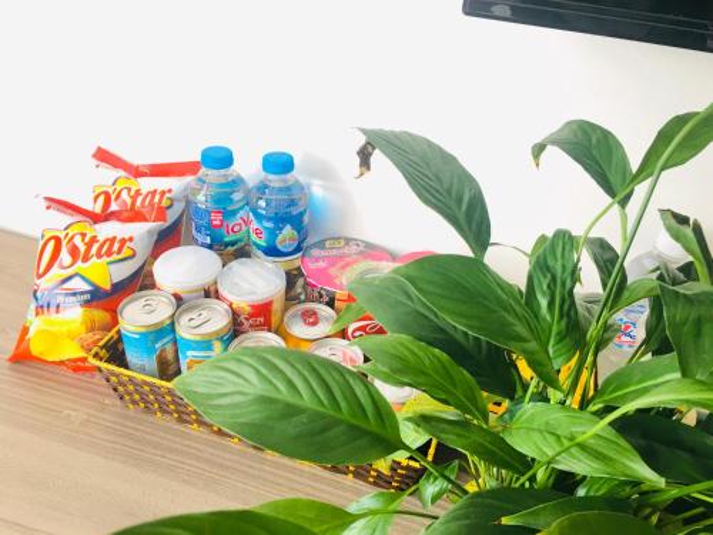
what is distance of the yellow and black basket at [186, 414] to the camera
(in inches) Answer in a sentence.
Relative to the camera, the yellow and black basket at [186, 414] sits at a depth of 37.9 in.
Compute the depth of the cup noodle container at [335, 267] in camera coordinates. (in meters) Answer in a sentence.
In this image, the depth of the cup noodle container at [335, 267] is roughly 1.045 m.
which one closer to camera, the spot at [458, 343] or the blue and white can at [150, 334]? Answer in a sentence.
Between the spot at [458, 343] and the blue and white can at [150, 334], the one more in the foreground is the spot at [458, 343].
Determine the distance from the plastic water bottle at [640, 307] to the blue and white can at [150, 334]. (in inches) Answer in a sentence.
The real-world distance between the plastic water bottle at [640, 307] and the blue and white can at [150, 334] is approximately 20.4 in.
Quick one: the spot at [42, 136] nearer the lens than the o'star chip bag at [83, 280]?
no
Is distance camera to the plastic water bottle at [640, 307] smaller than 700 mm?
no
